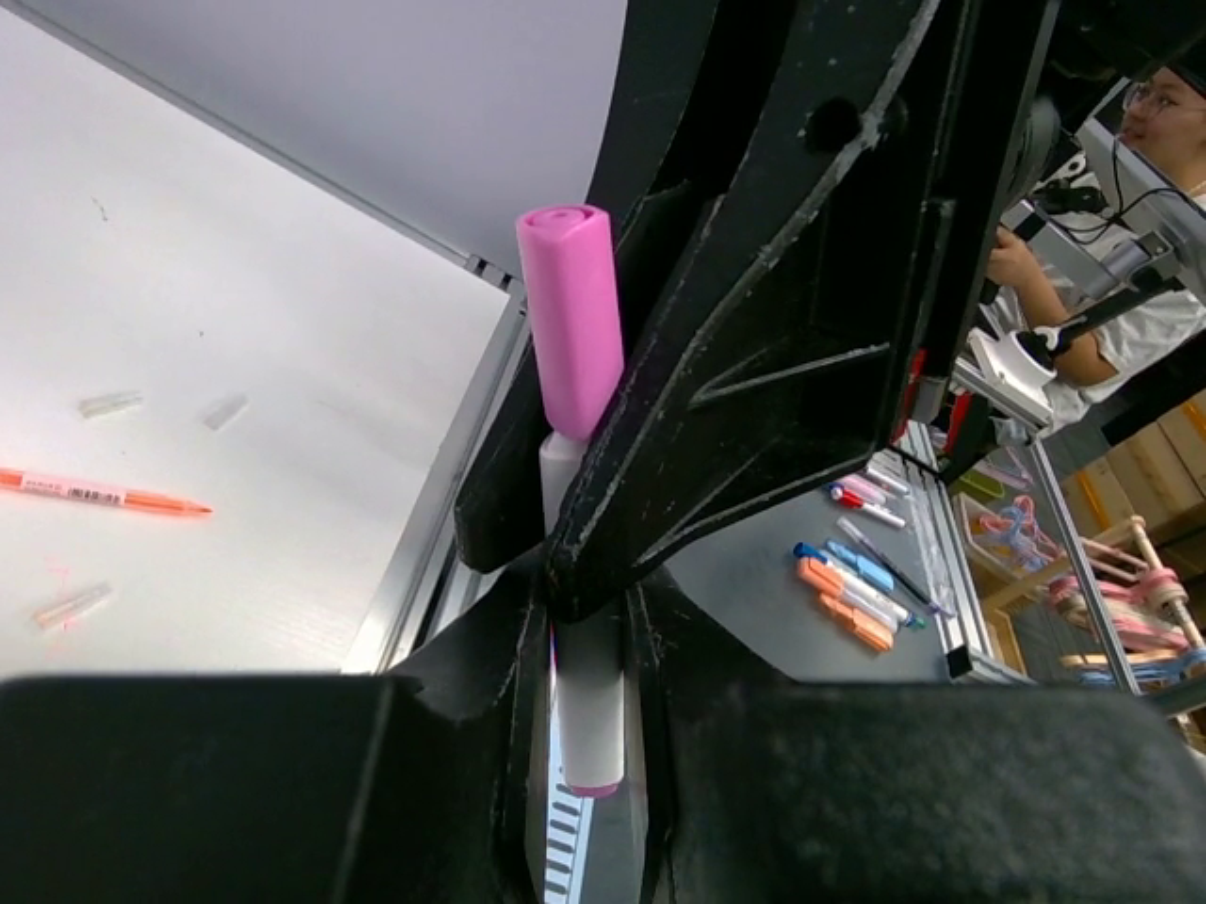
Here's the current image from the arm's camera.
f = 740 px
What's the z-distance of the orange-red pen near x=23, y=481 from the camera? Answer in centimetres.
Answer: about 39.5 centimetres
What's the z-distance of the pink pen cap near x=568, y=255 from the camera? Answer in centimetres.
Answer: about 9.2 centimetres
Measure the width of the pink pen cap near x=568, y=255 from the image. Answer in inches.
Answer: about 0.5 inches
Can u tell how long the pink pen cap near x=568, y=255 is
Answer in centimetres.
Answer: about 3.2 centimetres
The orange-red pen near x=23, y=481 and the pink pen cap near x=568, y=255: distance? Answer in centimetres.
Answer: about 43.6 centimetres
